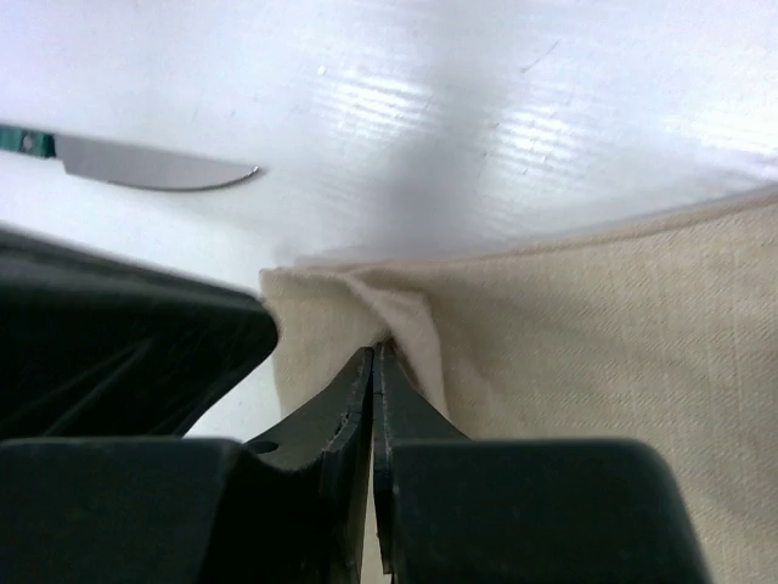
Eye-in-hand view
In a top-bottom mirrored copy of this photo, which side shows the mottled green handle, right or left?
left
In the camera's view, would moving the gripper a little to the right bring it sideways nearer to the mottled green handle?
no
